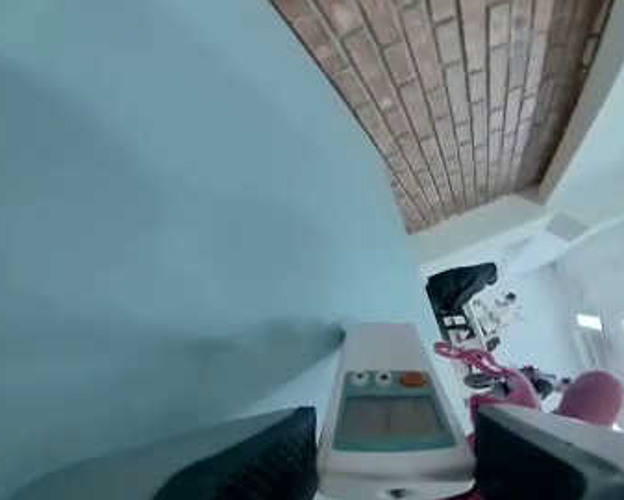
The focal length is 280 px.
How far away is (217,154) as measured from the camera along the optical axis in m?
0.182

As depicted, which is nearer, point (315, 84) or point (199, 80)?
point (199, 80)

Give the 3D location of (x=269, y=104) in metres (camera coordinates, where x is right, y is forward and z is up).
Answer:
(-0.047, 0.271, 0.142)

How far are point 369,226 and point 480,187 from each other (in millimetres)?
991

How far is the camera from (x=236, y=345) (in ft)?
0.448

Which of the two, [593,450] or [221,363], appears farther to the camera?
[221,363]

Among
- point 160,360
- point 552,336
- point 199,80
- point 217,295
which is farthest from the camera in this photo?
point 552,336

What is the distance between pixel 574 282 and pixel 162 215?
5567 millimetres

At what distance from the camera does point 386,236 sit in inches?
18.99

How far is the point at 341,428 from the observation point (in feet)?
0.295

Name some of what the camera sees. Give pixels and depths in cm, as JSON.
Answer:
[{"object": "slim white remote control", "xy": [395, 426], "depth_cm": 8.5}]

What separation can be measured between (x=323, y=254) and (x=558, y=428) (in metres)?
0.219

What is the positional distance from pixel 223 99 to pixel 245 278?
13.9cm

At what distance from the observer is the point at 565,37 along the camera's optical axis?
40.2cm

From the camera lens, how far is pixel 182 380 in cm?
10.6

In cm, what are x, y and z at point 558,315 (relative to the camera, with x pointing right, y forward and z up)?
(419.2, 353.0, -113.3)

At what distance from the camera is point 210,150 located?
0.177 m

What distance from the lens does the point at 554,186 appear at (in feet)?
3.077
